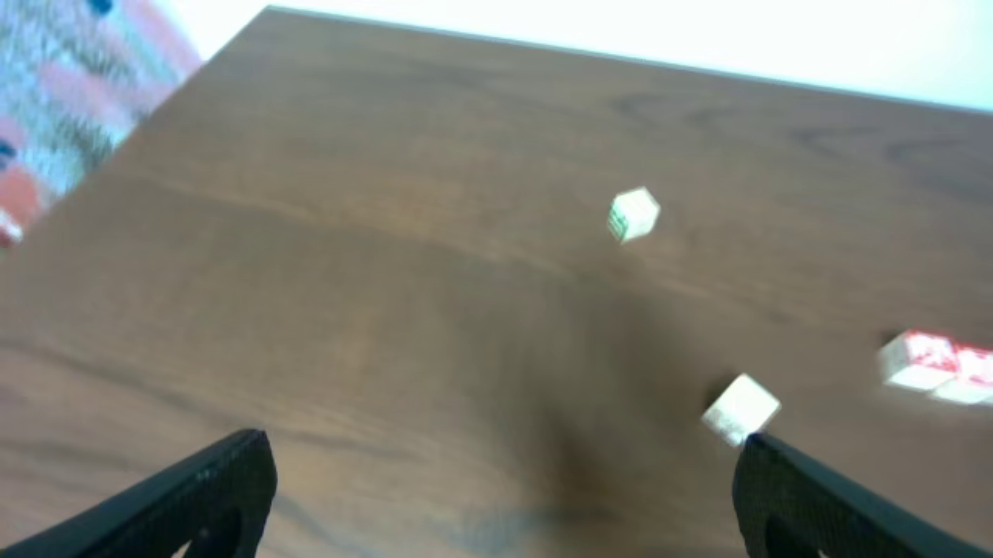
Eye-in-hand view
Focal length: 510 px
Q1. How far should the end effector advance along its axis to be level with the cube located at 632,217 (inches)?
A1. 13.7 in

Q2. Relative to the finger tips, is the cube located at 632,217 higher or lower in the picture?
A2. higher

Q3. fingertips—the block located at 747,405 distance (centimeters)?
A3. 29.8 cm

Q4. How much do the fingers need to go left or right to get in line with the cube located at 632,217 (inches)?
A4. right 4.5 in

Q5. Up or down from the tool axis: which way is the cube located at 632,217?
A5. down

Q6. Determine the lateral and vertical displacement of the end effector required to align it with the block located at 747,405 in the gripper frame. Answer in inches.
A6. right 6.5 in and down 6.0 in

